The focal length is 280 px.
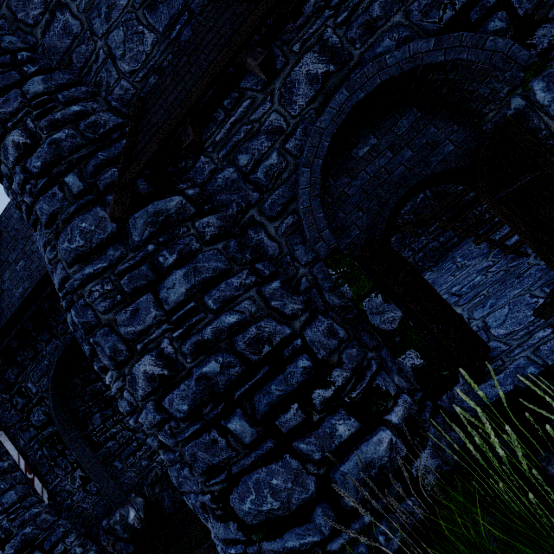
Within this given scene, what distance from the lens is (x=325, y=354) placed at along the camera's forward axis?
142 inches

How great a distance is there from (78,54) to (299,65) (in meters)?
3.78

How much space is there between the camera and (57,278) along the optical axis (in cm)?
405

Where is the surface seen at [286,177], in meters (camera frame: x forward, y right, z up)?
(4.02, 0.13, 1.44)

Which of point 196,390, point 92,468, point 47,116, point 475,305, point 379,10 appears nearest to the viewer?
point 196,390

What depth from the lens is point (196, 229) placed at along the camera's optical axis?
4.04m

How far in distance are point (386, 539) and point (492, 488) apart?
1225mm

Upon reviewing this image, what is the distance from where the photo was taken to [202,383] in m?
3.37

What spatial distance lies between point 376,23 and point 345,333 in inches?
162

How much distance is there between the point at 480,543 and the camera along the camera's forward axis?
7.86 ft

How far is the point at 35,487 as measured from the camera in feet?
29.6

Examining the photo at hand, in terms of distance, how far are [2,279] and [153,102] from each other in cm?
935

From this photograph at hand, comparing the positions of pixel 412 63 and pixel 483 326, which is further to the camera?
pixel 483 326

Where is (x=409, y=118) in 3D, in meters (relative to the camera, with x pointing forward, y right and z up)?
(4.49, 2.15, 2.57)

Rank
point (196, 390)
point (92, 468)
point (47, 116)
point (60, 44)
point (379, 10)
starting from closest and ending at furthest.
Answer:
point (196, 390) < point (379, 10) < point (47, 116) < point (60, 44) < point (92, 468)

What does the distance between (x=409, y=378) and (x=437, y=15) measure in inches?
183

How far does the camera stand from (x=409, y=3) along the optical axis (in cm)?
349

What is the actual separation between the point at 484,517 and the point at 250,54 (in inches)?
190

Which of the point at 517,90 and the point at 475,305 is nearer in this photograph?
the point at 517,90

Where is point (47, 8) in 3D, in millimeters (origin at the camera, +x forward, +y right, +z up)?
(4664, -3870, 4526)

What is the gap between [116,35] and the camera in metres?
4.42

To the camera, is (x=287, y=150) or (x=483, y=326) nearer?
(x=287, y=150)

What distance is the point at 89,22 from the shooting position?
4508 mm
